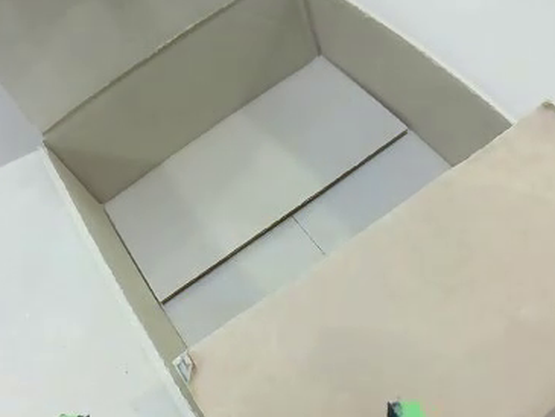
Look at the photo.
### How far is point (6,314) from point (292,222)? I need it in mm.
My estimate is 219 mm.

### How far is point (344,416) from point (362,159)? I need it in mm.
My estimate is 245 mm.

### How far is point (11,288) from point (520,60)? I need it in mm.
My estimate is 357 mm.

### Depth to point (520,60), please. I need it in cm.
It's roughly 33.4 cm from the lens.

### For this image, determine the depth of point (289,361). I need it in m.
Close to 0.236 m.

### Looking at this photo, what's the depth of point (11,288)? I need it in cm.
The depth is 30.8 cm.

